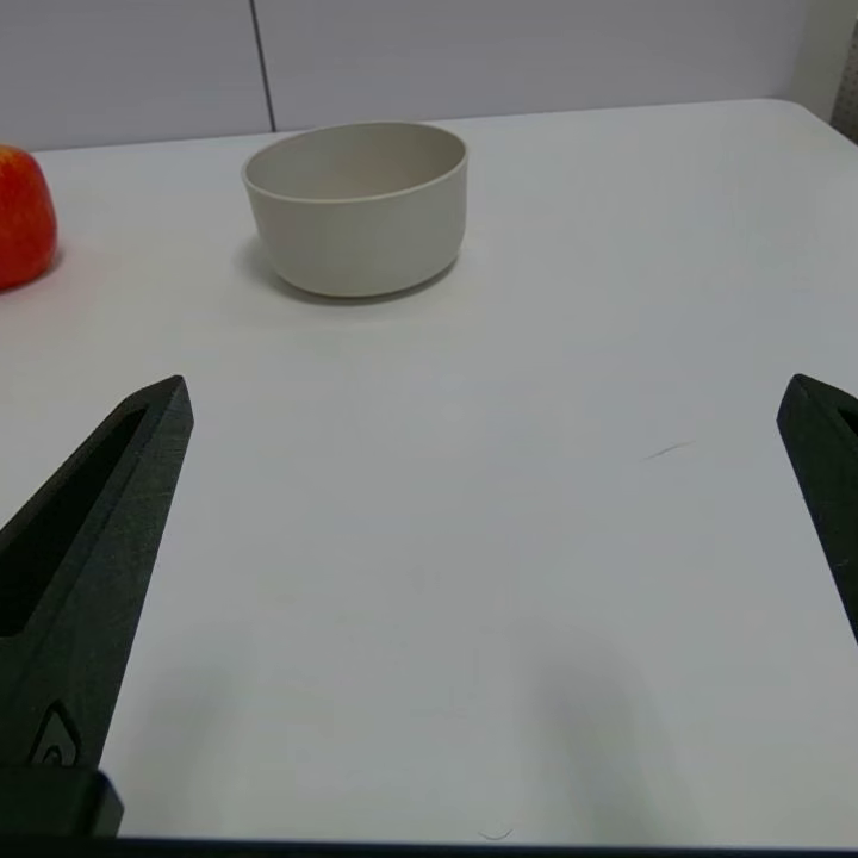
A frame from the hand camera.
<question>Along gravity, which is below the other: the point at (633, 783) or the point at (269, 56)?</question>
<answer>The point at (633, 783).</answer>
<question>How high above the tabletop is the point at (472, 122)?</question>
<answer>Approximately 0.0 centimeters.</answer>
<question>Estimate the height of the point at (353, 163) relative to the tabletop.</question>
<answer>Approximately 3.8 centimeters.</answer>
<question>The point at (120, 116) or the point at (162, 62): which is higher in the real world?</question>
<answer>The point at (162, 62).</answer>
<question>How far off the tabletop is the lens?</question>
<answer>Approximately 18.7 centimeters.</answer>
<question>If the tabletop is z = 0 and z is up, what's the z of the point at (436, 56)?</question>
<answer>Approximately 4.6 centimeters.</answer>
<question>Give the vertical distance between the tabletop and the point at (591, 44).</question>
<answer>Approximately 4.7 centimeters.</answer>
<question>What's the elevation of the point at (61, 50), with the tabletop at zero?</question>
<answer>Approximately 7.1 centimeters.</answer>
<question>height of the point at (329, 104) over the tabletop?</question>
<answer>Approximately 1.8 centimeters.</answer>
